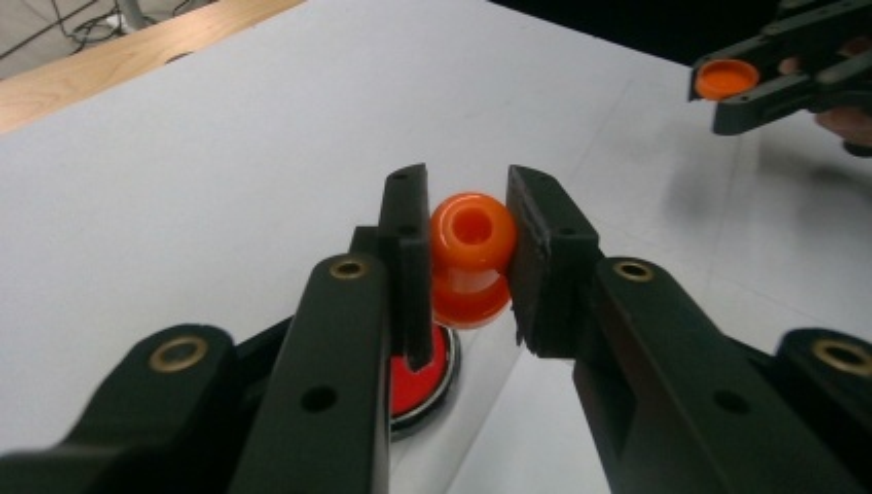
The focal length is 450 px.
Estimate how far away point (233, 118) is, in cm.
29.3
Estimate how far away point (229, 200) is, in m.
0.24
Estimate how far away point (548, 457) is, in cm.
17.0
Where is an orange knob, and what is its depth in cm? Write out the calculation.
Location: (474, 233)
Opposite edges: (473, 194), (473, 326)
Size in pixels = 326 − 194 = 132 px
Actual size ≈ 3.0 cm
Distance from the camera = focal length × actual size / size in pixels = 450 × 3.0 / 132 = 10.2 cm
